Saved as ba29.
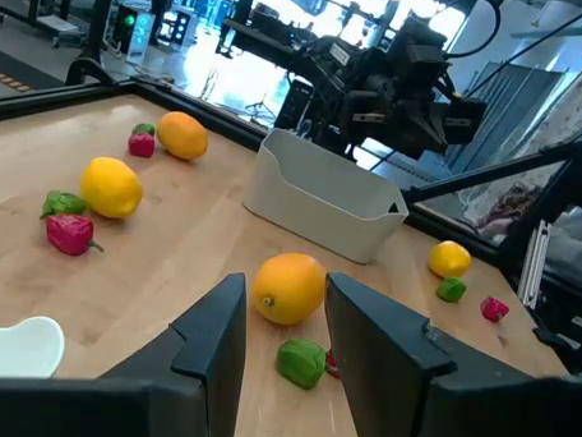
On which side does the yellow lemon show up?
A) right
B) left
B
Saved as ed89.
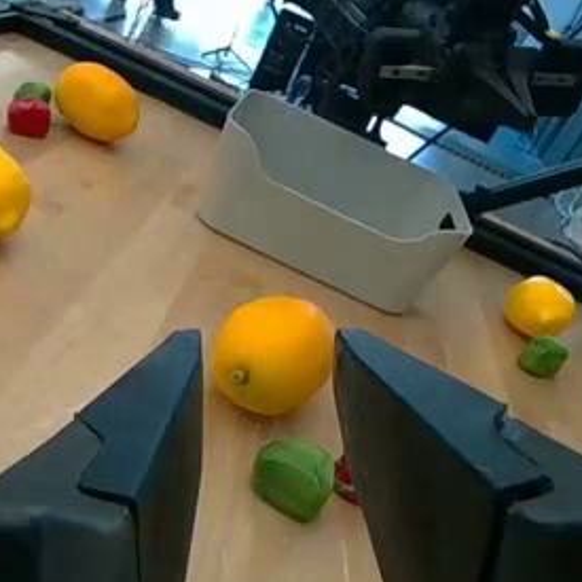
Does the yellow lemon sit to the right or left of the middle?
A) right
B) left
A
